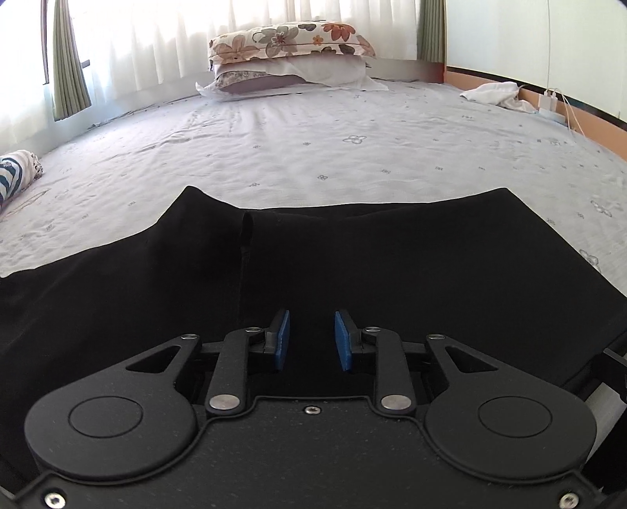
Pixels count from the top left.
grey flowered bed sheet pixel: 352,148
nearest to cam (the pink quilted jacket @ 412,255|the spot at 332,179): Can't see any pink quilted jacket.
